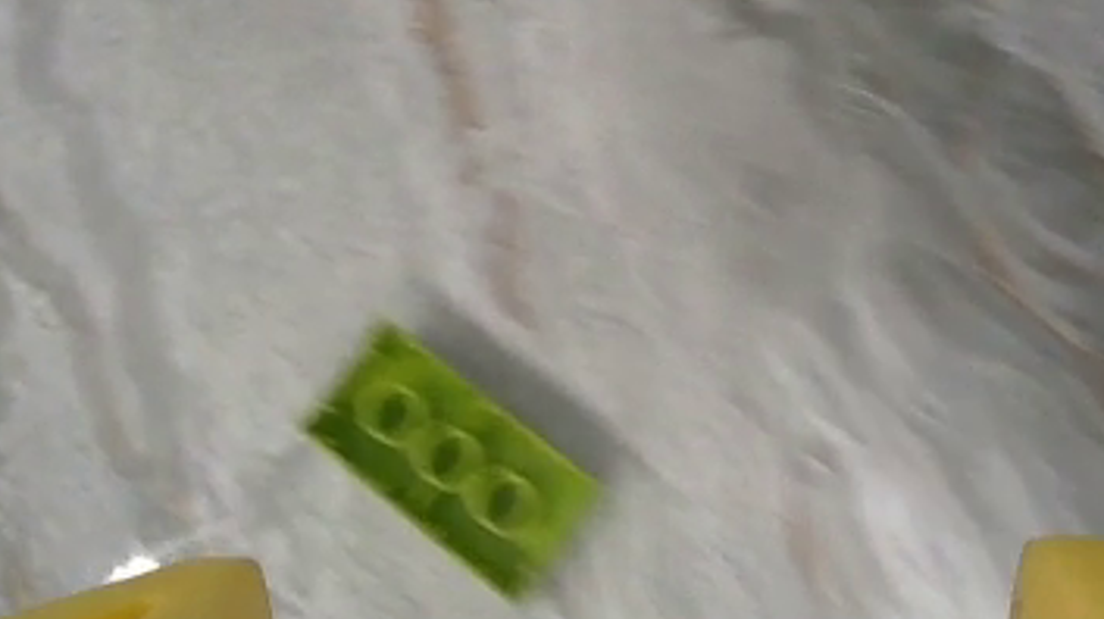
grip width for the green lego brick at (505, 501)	0.030m
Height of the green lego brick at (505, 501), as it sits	0.023m
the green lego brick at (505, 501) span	0.062m
